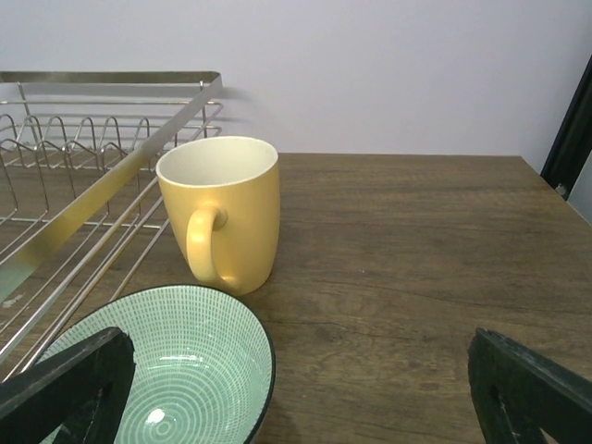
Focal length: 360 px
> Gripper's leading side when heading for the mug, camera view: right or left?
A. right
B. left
B.
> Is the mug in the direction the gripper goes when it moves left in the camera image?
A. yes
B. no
A.
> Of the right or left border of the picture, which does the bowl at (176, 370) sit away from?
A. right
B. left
A.
